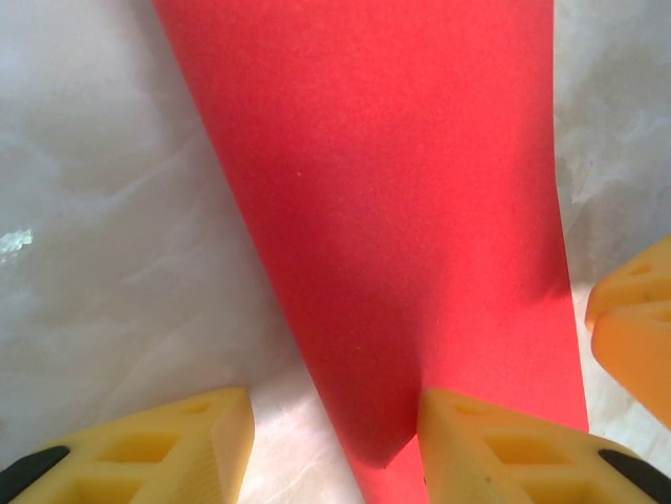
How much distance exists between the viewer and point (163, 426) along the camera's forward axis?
70 mm

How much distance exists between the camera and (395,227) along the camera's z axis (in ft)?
0.32

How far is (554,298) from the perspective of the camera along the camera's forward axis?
0.418 feet

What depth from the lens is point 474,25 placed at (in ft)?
0.30

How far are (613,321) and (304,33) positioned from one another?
0.09m

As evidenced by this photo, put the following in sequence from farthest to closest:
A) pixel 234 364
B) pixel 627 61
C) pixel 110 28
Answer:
pixel 627 61 → pixel 234 364 → pixel 110 28

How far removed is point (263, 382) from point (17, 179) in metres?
0.06

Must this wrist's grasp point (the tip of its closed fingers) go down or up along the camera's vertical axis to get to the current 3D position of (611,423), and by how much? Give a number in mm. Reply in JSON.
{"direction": "down", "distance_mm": 33}

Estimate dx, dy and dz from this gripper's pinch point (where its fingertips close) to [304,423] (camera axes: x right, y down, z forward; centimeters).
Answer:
(-0.7, 0.7, 0.8)

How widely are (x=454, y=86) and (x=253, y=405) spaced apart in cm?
8.6

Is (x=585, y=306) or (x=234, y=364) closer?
(x=234, y=364)

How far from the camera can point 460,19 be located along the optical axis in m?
0.09

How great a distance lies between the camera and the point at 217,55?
7.2 cm

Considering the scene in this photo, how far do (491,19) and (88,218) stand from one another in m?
0.10

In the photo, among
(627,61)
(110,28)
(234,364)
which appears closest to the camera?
(110,28)

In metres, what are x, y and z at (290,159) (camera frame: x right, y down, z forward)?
(-0.008, -0.019, 0.082)

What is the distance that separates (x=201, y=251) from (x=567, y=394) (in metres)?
0.13

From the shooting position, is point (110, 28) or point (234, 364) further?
point (234, 364)

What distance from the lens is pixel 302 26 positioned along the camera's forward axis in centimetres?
7.7

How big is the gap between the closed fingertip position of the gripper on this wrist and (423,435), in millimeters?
21

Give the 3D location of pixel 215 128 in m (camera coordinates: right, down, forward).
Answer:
(-0.021, -0.023, 0.075)

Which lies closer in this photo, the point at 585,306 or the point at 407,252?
the point at 407,252

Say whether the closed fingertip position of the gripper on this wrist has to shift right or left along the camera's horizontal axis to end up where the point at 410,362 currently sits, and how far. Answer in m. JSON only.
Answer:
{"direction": "right", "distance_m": 0.020}

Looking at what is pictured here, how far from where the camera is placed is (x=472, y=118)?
0.323 feet

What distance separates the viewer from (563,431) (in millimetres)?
69

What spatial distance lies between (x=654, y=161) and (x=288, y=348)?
13.7cm

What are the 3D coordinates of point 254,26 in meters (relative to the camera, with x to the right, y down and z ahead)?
(-0.013, -0.041, 0.073)
